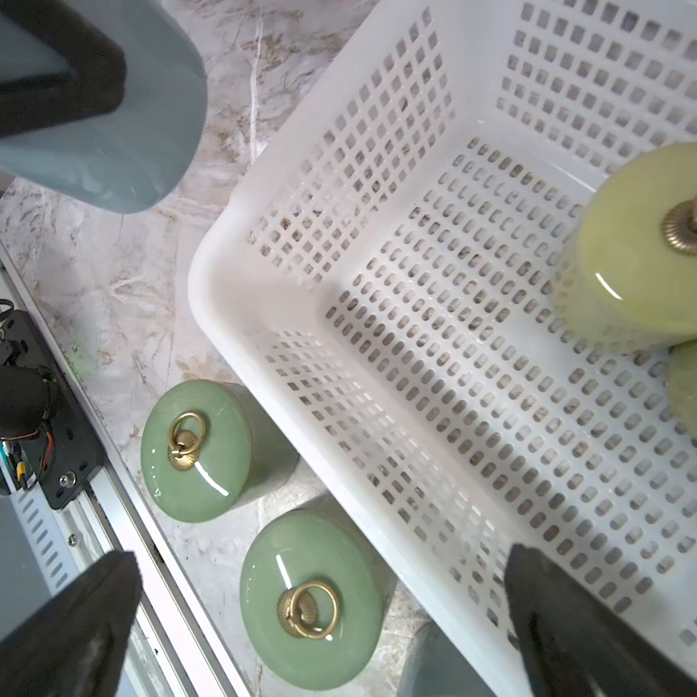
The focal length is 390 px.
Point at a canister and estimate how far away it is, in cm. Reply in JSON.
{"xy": [218, 453], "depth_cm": 22.3}
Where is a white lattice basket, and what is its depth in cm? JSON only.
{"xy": [478, 437], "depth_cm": 26.2}
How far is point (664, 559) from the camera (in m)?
0.22
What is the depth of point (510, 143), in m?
0.29
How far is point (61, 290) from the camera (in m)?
0.42
